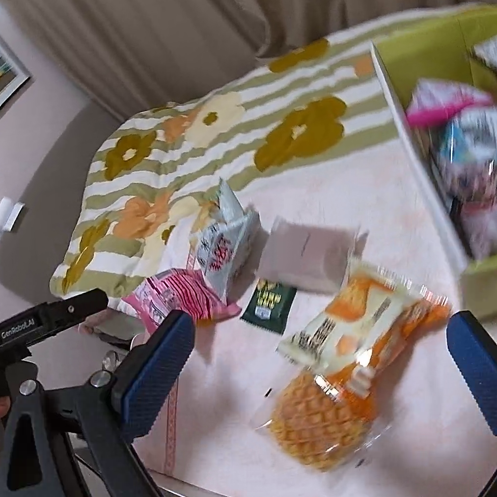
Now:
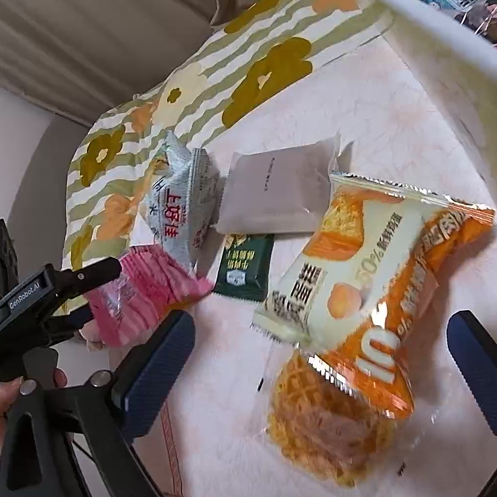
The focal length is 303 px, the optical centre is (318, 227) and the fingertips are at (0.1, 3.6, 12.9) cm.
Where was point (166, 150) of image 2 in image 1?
[218, 194]
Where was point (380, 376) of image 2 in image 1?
[360, 394]
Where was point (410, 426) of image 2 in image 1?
[370, 433]
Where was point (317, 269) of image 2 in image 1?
[333, 323]
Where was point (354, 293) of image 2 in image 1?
[354, 342]
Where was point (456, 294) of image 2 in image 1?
[417, 354]
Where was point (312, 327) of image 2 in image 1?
[323, 358]
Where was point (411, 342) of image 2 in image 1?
[381, 378]
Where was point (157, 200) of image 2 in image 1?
[211, 239]
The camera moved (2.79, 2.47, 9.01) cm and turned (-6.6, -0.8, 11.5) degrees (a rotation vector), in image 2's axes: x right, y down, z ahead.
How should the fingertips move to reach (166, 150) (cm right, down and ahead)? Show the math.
In image 1: (218, 194)
Lens distortion: too large to triangulate
Depth by eye ≈ 28.3 cm
Right of the camera ≈ -16.0 cm
Down from the camera ≈ -8.2 cm
Offset = (right, down, depth) - fingertips = (-16.0, -8.2, 28.3) - (0.1, 3.6, 12.9) = (-16.1, -11.8, 15.4) cm
Would closing now pinch that exact spot? no
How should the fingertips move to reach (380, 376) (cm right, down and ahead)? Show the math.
In image 1: (360, 394)
Lens distortion: too large to triangulate
Depth by eye ≈ 12.3 cm
Right of the camera ≈ 2.8 cm
Down from the camera ≈ 6.7 cm
Offset = (right, down, depth) - fingertips = (2.8, 6.7, 12.3) - (0.1, 3.6, 12.9) = (2.7, 3.1, -0.6) cm
Would closing now pinch that exact spot? no
